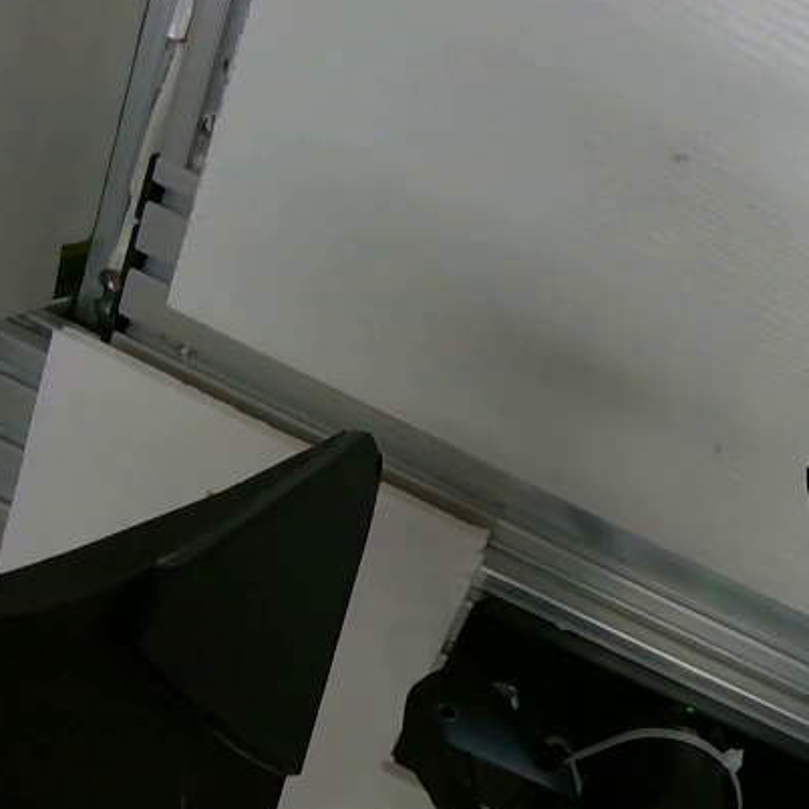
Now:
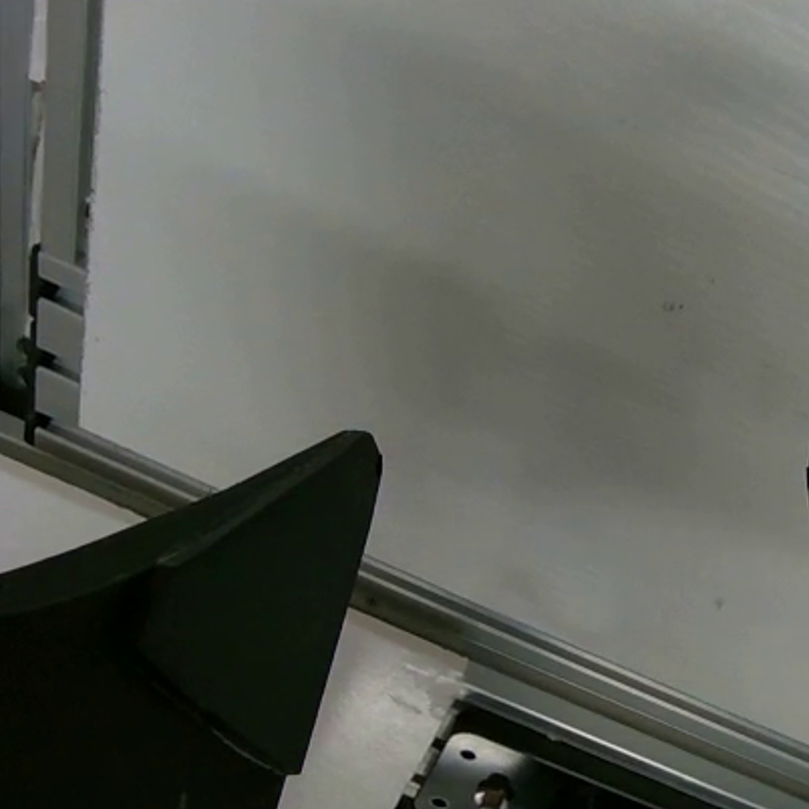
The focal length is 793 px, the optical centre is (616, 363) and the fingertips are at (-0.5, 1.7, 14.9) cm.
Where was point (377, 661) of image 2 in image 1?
[408, 536]
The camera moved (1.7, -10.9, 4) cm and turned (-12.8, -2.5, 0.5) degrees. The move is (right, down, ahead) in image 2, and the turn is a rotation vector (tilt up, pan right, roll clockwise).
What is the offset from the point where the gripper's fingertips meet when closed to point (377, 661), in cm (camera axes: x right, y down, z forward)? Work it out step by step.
Match in image 1: (408, 536)
Lens distortion: small
With the camera's turn undone = (408, 536) rotated by (12.8, 2.5, -0.5) degrees = (450, 357)
Shift in y = 357 - 661 = -304 px
Pixels from centre = 357 - 363 = -6 px
Depth = (focal length × move down - pixels from centre × move ahead) / shift = (793 × (-10.9) - (-6) × 4) / (-304) = (-8643.7 - (-24)) / (-304) = -8619.7 / (-304) = 28.4 cm
Right of the camera = (x - centre x) × depth / focal length = (377 - 616) × 28.4 / 793 = -8.6 cm
Down from the camera = (y - centre y) × depth / focal length = (661 - 363) × 28.4 / 793 = 10.7 cm
Offset = (right, down, depth) - fingertips = (-8.6, 10.7, 28.4) - (-0.5, 1.7, 14.9) = (-8.1, 9.0, 13.5) cm
Between the fingers? no
